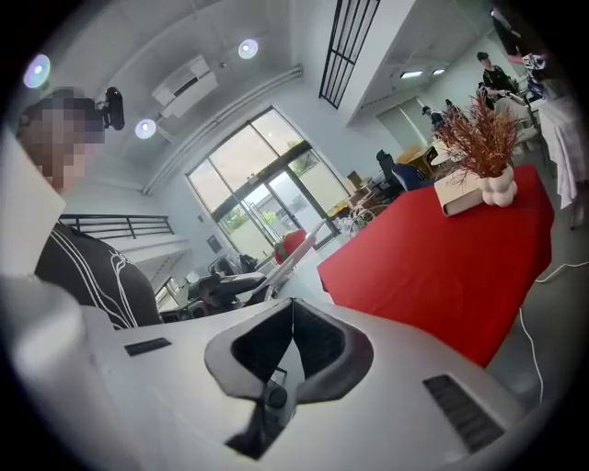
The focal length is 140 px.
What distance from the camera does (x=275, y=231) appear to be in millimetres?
3719

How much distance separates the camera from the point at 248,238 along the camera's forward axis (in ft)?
12.11

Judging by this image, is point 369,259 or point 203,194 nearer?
point 369,259

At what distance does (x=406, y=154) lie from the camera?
3.01 metres

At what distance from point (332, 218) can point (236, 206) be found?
103.89 inches

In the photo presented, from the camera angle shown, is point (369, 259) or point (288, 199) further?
point (288, 199)

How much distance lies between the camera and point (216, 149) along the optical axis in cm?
352.6

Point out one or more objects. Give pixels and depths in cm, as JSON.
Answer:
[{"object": "tilted plate", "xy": [293, 259], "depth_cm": 16.9}]

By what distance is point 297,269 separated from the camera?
348.0cm

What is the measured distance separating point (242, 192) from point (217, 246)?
1.58m

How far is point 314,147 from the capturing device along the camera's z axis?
3447 millimetres

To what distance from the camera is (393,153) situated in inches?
126.54

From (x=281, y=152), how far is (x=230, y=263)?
10.540ft

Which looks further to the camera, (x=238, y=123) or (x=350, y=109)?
(x=238, y=123)

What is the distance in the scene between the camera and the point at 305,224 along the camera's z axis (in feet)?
12.19

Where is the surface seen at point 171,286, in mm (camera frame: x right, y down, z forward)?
(-4203, 1862, 3656)

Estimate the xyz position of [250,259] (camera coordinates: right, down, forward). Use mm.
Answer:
(-1038, 658, 3197)

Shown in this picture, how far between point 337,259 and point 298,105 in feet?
15.06
